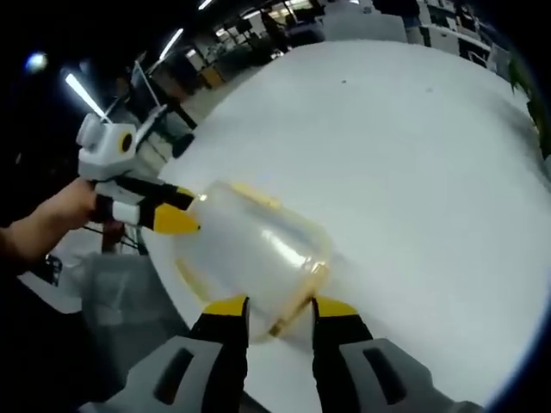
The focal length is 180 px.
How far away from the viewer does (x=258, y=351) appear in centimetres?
16.6

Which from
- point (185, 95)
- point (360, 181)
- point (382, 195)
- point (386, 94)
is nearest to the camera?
point (382, 195)

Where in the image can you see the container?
(258, 249)

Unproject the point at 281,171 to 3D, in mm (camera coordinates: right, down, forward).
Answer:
(7, -62, 279)

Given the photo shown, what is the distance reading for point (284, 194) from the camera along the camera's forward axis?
0.26 m

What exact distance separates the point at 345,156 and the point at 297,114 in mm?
167

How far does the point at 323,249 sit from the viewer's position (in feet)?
0.63

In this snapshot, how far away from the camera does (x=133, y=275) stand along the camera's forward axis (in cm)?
27.7

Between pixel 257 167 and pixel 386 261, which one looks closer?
pixel 386 261

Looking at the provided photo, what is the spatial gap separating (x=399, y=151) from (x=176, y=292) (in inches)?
16.44

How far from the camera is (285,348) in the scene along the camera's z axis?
158 millimetres

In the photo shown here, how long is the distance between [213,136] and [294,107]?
24.2 centimetres

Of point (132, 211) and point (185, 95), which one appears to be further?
point (185, 95)

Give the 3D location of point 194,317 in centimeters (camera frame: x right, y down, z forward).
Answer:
(-12.6, 16.1, 22.1)

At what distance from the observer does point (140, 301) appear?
233 mm

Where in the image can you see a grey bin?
(112, 292)

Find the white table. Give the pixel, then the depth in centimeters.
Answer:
(413, 155), 19.2 centimeters

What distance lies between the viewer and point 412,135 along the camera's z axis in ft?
0.67

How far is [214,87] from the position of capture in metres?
3.79

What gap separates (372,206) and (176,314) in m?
0.36
